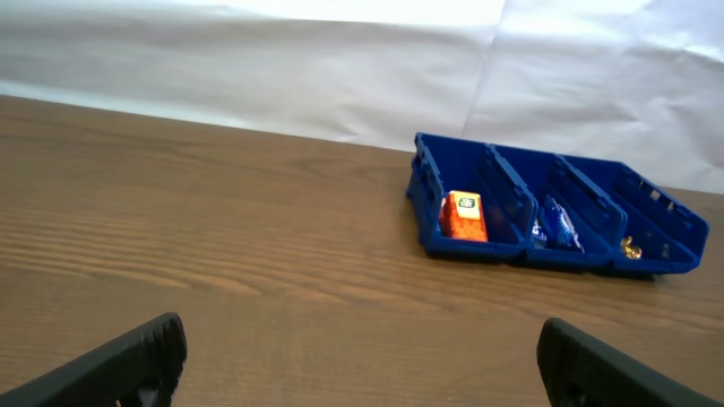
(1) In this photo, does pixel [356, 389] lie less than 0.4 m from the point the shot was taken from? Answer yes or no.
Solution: yes
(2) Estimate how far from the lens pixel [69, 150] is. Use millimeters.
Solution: 467 mm
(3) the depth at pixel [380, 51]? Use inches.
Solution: 20.9 in
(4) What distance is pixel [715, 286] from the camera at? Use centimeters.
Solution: 42.7 cm
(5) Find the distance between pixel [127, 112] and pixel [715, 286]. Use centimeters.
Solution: 84.7 cm
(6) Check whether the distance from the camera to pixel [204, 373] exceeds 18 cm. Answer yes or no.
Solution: yes
